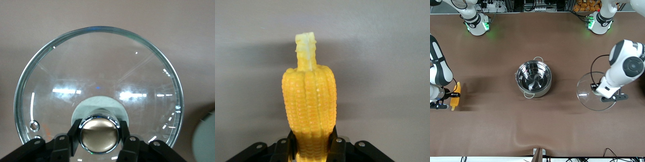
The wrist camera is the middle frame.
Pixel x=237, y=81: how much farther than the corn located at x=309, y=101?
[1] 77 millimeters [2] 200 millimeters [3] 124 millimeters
1
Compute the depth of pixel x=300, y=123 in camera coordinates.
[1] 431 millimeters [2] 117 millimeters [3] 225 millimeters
2
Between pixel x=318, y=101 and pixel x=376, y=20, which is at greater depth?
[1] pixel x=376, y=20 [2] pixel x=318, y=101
1
